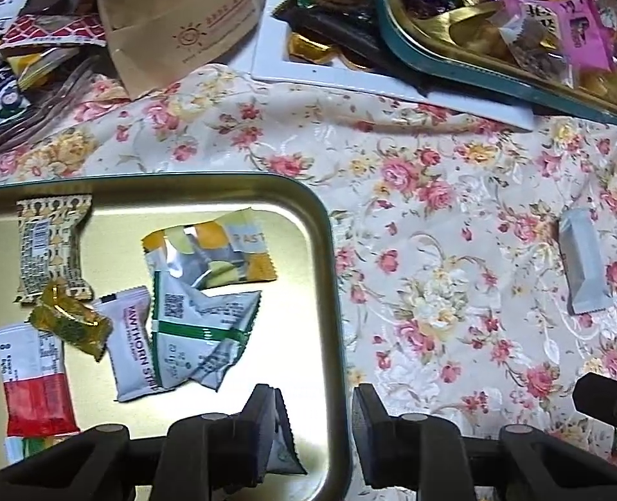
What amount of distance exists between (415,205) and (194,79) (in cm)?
18.1

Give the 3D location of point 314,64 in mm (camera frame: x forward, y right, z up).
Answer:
(340, 4, 139)

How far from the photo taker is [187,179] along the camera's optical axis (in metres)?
0.281

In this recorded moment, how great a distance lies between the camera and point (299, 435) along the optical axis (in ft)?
0.862

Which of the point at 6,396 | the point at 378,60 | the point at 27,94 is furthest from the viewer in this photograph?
the point at 378,60

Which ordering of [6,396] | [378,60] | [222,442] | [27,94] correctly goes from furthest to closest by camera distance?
1. [378,60]
2. [27,94]
3. [6,396]
4. [222,442]

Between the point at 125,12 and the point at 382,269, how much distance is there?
0.799ft

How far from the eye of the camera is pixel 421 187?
0.334 m

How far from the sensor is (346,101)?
12.64 inches

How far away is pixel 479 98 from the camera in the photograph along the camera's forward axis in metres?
0.351

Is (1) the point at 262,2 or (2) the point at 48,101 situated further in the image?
(1) the point at 262,2

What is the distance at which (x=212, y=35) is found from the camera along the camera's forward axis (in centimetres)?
31.9

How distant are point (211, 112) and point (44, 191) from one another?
4.73 inches

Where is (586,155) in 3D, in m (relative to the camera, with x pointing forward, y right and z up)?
(0.355, 0.236, 0.084)

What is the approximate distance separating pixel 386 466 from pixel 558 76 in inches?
12.71

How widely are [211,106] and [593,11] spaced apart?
340mm

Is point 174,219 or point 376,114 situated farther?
point 376,114

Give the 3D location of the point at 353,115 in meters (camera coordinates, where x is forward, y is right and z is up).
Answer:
(0.328, 0.032, 0.095)

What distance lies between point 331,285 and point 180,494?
21.3 cm

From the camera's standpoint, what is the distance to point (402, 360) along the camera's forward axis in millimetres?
287

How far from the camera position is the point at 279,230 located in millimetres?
305

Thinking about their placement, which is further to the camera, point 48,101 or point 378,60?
point 378,60

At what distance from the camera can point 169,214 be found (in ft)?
0.974
